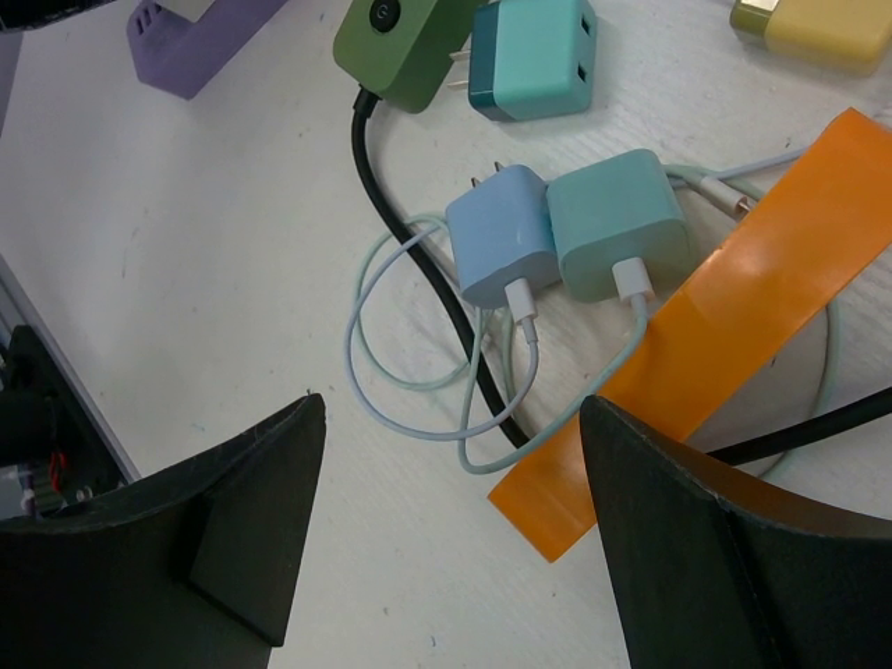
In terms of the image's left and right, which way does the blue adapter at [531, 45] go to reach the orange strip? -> right
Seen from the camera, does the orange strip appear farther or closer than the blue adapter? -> closer
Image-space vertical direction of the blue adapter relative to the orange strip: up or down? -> up
